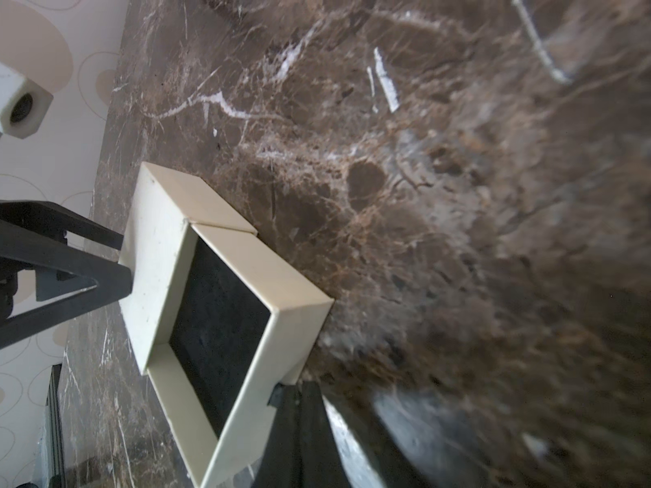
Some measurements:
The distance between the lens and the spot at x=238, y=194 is 0.150 m.
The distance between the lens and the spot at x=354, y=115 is 0.106 m.
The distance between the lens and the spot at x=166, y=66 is 0.243 m.
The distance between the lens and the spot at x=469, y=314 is 0.078 m.
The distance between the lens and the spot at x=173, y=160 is 0.213 m.
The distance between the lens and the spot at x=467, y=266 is 0.079 m.
